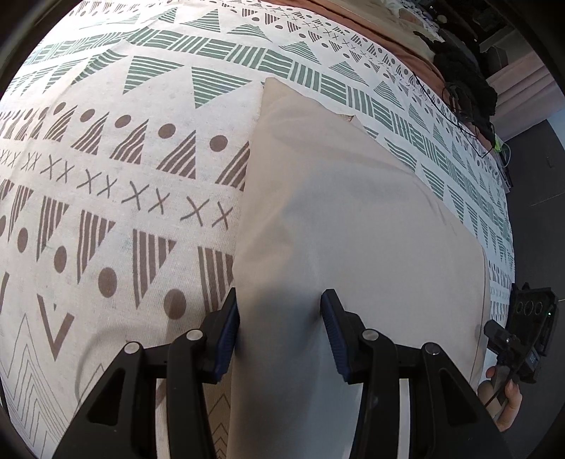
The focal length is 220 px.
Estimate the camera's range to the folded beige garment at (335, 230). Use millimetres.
about 153 millimetres
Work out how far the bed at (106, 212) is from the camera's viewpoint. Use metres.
about 0.109 metres
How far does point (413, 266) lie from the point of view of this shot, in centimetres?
about 18.0 centimetres
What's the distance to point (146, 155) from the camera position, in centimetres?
about 13.0 centimetres
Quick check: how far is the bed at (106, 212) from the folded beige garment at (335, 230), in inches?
about 6.4 inches
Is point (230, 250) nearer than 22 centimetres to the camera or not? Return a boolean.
true
